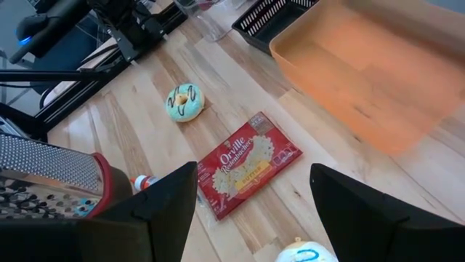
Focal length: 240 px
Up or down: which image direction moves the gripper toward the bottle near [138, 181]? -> down
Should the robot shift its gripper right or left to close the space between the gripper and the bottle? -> left
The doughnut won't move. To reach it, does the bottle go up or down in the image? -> up
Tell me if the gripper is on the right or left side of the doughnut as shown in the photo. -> right
